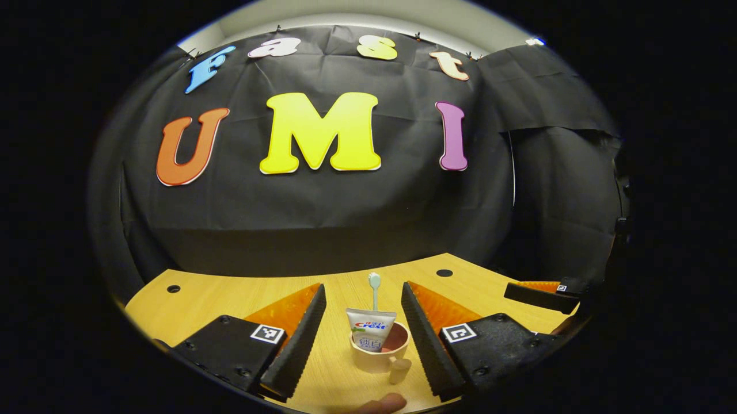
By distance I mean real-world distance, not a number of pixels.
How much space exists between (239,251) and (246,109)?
0.475 metres

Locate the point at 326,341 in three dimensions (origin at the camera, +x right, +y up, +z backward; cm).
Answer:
(-7.3, -26.3, -24.2)

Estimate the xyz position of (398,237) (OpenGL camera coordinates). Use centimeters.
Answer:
(9.8, -9.4, -56.9)

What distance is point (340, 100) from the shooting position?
18.34 inches

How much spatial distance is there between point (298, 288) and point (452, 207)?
59.3 cm

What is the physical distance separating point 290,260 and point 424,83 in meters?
0.842

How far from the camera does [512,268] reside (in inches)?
28.03

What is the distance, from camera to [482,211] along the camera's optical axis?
2.261 ft

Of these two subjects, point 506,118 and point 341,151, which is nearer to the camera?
point 341,151

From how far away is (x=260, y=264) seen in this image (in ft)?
1.448

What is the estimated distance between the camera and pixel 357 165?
0.498 metres

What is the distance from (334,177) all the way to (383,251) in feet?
0.957

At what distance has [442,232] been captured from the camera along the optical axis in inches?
24.83

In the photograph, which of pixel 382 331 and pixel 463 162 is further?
pixel 463 162

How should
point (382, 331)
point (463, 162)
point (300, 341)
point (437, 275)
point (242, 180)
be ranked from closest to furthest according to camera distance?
1. point (300, 341)
2. point (382, 331)
3. point (242, 180)
4. point (437, 275)
5. point (463, 162)

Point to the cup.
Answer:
[379,348]

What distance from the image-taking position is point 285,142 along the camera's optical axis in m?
0.432

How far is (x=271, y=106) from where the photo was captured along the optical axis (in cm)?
40.1
